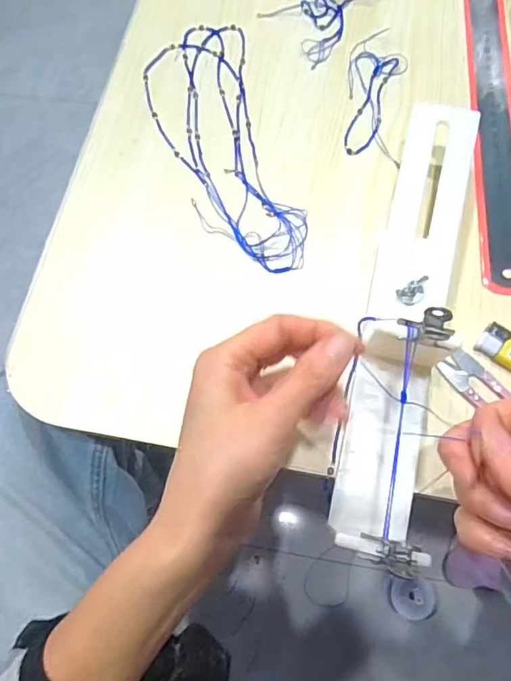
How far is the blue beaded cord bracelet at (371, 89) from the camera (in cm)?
42.6
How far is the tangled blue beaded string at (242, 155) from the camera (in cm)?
41.3
